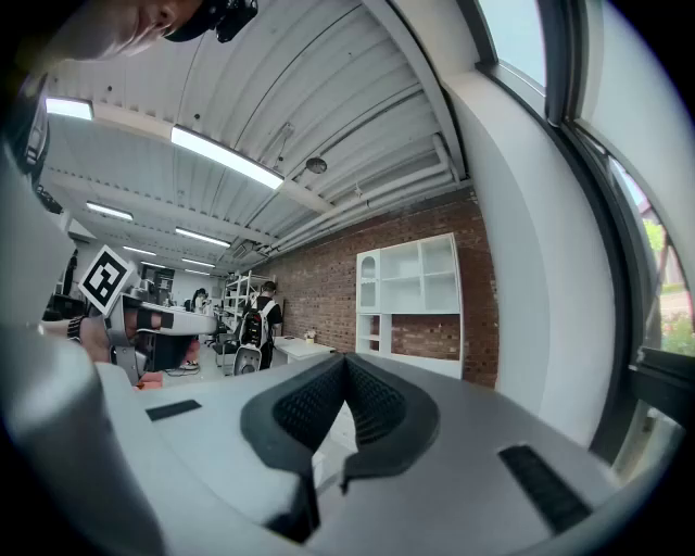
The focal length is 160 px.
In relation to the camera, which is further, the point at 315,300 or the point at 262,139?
the point at 315,300

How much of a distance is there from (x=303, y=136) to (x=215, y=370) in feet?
11.871

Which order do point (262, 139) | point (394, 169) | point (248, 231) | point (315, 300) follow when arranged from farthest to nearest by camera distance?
point (248, 231) → point (315, 300) → point (394, 169) → point (262, 139)

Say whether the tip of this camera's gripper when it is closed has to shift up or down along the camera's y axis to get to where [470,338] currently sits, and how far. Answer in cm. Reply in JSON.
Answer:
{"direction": "down", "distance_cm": 51.8}

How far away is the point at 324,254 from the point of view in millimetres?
2703

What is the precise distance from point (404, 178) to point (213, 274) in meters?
5.769

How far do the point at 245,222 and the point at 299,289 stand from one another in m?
1.783

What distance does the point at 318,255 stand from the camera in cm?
279.2

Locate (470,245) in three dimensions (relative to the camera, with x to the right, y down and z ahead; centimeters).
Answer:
(114.9, -26.6, 133.1)

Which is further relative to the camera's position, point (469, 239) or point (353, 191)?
point (353, 191)

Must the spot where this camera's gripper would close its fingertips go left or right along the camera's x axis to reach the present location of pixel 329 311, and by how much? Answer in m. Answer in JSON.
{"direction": "left", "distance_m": 0.293}

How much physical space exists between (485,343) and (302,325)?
2609 millimetres

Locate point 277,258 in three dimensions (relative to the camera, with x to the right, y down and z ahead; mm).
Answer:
(-1802, -373, 3859)

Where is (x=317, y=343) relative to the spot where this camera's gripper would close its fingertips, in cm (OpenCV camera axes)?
(-49.3, 103.6, 229.4)

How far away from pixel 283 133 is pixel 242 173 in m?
0.577

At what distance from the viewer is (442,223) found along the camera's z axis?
1545 mm

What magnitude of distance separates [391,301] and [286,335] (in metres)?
2.367

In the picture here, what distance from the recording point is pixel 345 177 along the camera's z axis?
1908 mm

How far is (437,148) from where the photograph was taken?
3.978 feet

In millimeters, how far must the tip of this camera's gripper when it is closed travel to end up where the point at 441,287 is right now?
1544

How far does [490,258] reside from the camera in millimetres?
1197

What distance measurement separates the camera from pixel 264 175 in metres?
1.367

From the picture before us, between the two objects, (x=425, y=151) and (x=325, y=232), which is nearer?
(x=425, y=151)

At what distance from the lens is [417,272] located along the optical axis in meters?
1.557

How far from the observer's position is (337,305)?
2303 millimetres

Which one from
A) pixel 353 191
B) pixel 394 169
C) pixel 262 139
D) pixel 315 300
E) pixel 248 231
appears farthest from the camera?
pixel 248 231

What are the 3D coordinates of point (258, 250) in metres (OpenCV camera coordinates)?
(-2.154, -0.562, 3.561)
